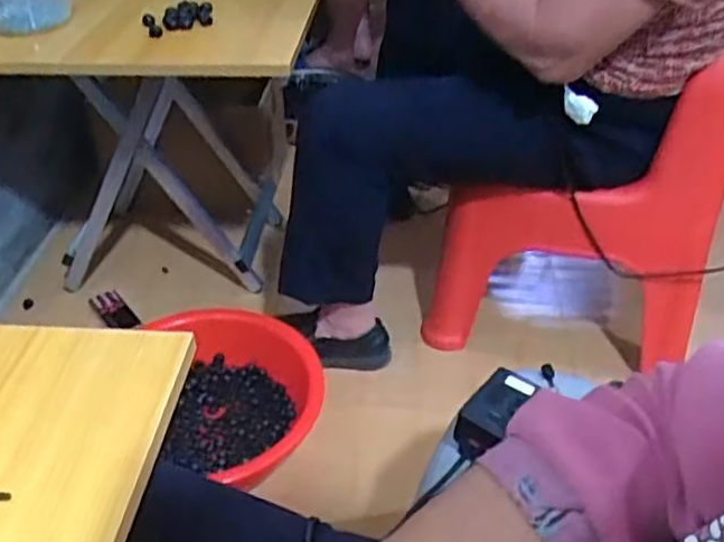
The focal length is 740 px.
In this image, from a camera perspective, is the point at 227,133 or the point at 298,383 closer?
the point at 298,383

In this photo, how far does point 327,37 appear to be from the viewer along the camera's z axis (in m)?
2.18

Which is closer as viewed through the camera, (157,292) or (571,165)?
(571,165)

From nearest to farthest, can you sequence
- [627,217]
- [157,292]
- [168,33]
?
[168,33] < [627,217] < [157,292]

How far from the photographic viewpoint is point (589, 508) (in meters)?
0.31

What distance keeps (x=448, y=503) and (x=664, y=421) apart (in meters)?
0.10

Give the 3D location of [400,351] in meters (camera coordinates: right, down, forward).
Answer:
(0.063, 0.134, 1.230)

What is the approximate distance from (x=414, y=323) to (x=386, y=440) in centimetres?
29.5

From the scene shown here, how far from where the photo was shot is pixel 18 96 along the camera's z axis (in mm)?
1365

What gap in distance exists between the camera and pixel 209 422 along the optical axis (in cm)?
110.1

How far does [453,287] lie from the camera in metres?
1.19

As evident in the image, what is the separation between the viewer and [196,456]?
1.05 m

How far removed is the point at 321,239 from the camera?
1.08 m

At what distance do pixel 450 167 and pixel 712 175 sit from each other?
0.39m

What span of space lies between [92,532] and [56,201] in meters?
1.38

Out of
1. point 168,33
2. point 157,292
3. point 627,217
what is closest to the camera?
point 168,33

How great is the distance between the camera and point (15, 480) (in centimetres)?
39.9

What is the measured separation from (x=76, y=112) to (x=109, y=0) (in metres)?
0.34

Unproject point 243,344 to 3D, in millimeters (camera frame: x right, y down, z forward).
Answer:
(-186, 115, 1141)

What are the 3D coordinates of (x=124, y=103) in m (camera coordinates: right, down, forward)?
(-0.371, -0.261, 1.146)

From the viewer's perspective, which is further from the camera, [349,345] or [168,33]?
[349,345]

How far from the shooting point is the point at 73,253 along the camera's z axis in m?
1.34

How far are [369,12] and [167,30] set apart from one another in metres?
1.38
